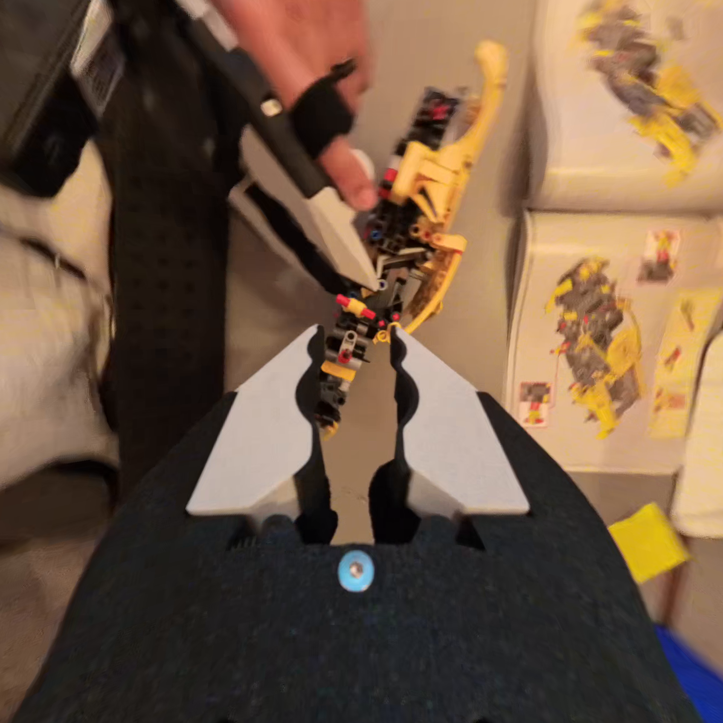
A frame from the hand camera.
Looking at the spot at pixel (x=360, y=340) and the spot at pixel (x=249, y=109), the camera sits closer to the spot at pixel (x=249, y=109).
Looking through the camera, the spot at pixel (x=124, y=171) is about 26.8cm away.
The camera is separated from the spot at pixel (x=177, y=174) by 26.8cm.
